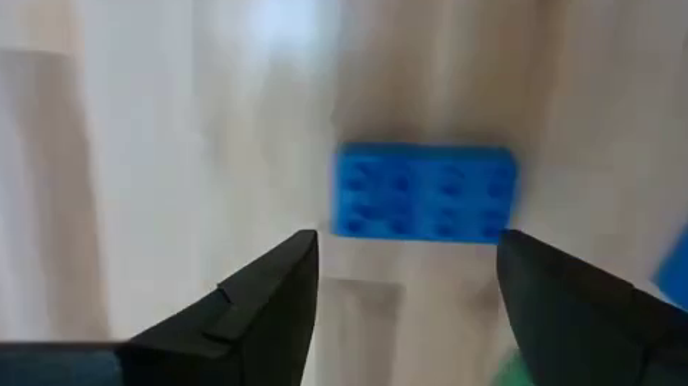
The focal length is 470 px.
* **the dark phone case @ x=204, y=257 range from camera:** not found
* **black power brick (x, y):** can't see any black power brick
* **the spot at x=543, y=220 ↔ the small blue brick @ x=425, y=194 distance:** 2.3 in
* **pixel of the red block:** not visible
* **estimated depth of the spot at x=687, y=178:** 6.9 in
